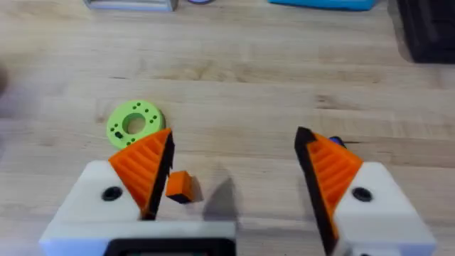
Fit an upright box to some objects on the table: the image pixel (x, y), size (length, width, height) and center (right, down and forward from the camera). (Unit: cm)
1. orange cube: [179, 189], [3.8, 2.8, 6.3], [-6.4, 8.4, 36.3] cm
2. green plastic ring: [116, 125], [8.8, 7.0, 2.2], [-15.1, -0.9, 42.6] cm

